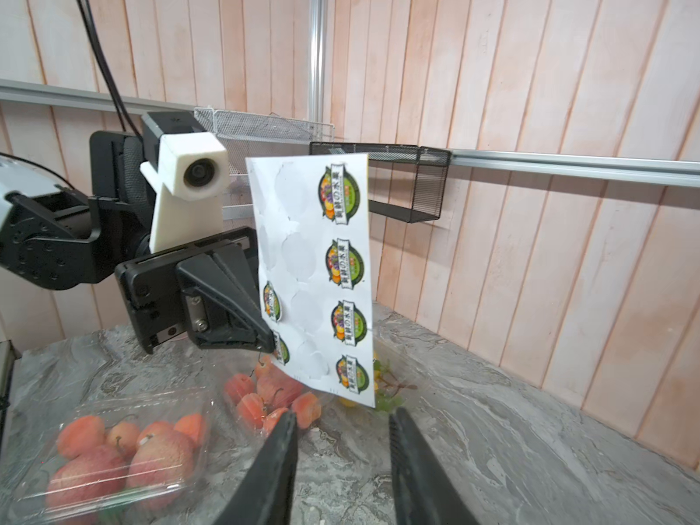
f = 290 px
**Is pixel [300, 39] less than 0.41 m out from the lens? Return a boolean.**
false

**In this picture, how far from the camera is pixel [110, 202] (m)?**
~0.245 m

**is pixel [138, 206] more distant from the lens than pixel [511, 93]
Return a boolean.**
false

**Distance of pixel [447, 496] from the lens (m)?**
~0.062 m

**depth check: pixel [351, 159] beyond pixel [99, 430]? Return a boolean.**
false

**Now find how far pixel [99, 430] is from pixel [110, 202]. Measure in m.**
~0.279 m

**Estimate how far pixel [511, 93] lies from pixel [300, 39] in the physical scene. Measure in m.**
~0.595 m

